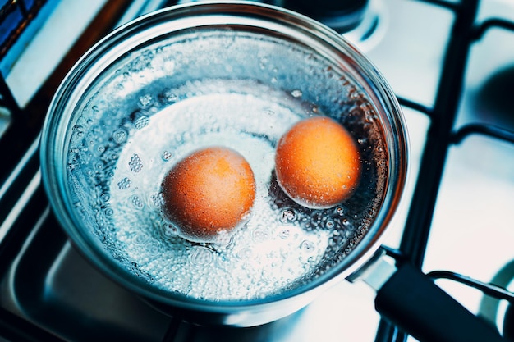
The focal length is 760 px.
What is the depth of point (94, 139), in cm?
39.9
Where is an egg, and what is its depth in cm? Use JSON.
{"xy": [208, 193], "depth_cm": 38.1}
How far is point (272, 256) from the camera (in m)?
0.382
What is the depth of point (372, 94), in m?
0.404
